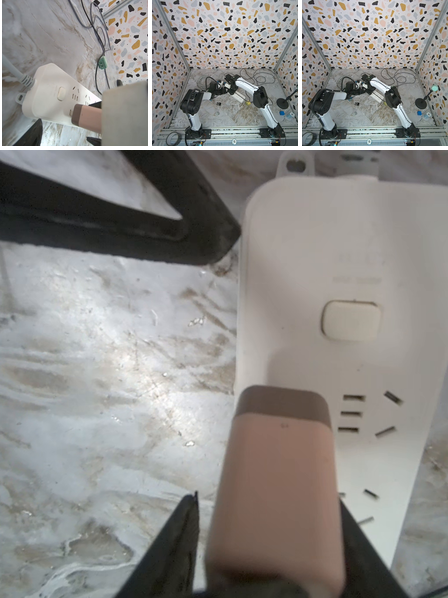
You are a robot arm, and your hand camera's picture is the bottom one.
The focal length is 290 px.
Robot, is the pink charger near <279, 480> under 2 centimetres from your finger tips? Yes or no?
no
